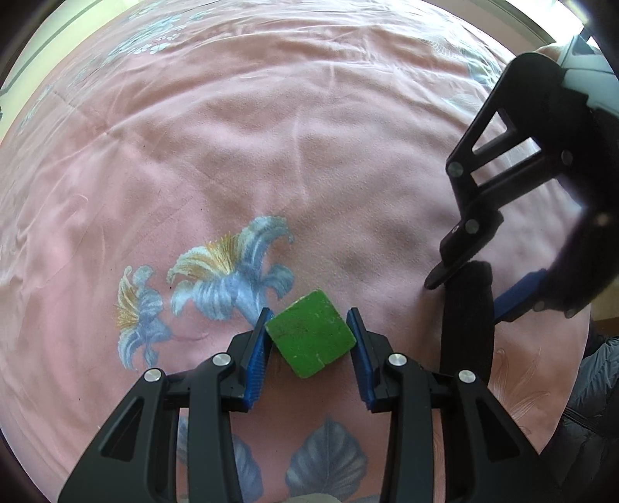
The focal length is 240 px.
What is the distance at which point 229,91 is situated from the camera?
0.16 metres

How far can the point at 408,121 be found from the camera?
0.519ft

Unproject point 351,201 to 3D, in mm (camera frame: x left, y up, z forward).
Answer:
(-23, 33, 136)

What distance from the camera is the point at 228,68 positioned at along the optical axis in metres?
0.17

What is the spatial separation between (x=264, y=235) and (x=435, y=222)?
10.8cm

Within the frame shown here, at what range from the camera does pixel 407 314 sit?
0.412 feet

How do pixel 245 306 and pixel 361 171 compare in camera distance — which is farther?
pixel 361 171

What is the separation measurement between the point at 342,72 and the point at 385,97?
48mm

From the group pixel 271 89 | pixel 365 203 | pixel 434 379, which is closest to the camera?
pixel 434 379

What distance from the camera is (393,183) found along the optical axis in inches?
5.60

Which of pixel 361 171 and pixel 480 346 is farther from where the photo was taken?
pixel 361 171

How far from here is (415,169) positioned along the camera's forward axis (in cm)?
14.7

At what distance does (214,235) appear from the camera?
12.2 cm

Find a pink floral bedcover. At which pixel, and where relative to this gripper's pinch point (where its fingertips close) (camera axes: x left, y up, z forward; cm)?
[271, 154], offset (2.6, 10.0, 0.9)

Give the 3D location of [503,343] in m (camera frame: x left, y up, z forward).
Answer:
(-0.136, -0.062, 0.119)

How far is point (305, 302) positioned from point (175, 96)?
0.741 ft

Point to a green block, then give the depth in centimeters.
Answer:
(312,339), 9.2 centimeters

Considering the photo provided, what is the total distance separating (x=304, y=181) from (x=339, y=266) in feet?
0.18

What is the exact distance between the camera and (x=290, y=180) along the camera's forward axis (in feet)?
0.44
